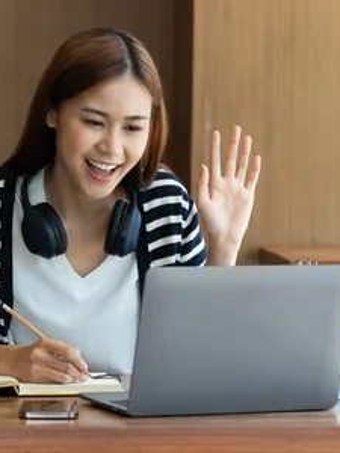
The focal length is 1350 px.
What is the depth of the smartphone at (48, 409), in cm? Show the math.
Edge pixels: (18, 412), (78, 412)
True span parallel to the image plane ≈ 8.7 cm
Apparent span = 78 − 18 = 60 px
Distance from the camera = focal length × true span / apparent span = 1350 × 8.7 / 60 = 195.7 cm
